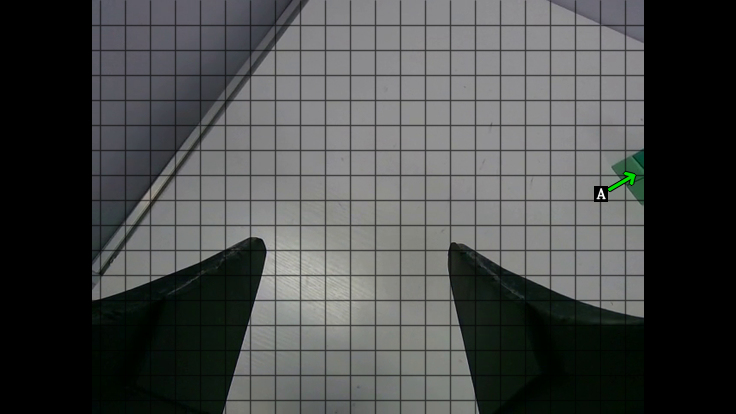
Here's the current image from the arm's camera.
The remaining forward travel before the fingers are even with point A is 216 mm.
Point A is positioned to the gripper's right.
